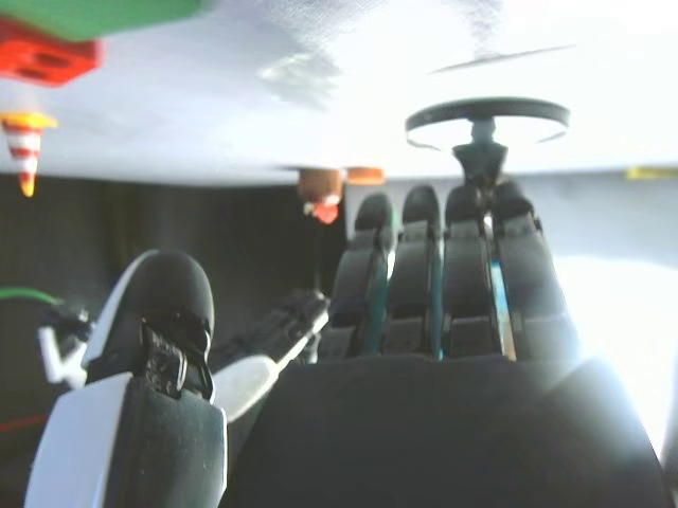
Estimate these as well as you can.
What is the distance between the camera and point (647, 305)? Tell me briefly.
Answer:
From the lens, point (647, 305) is about 46.5 centimeters away.
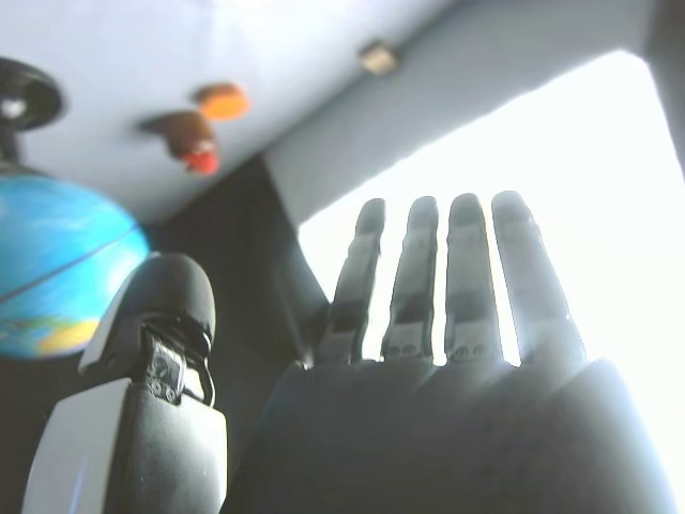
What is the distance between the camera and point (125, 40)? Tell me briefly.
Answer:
From the lens, point (125, 40) is about 27.0 centimeters away.
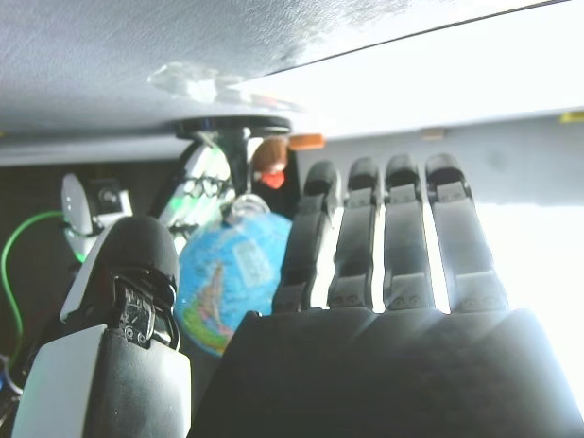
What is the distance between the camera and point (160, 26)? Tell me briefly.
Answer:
From the lens, point (160, 26) is about 8.0 centimeters away.
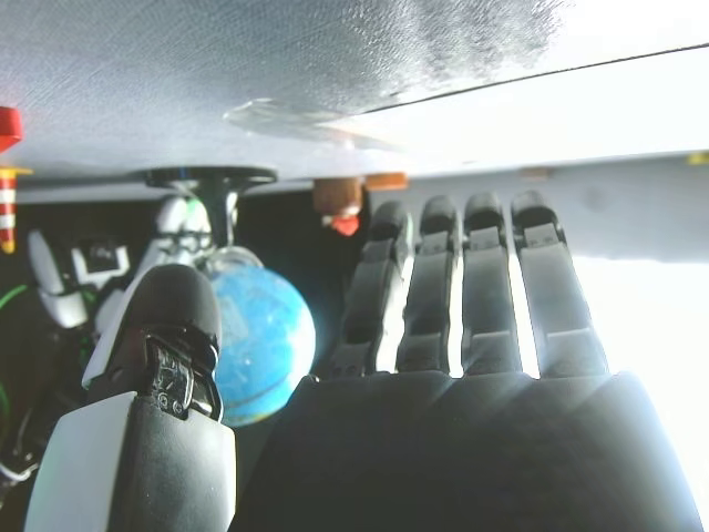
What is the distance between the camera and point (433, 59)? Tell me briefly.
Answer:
From the lens, point (433, 59) is about 8.1 centimeters away.
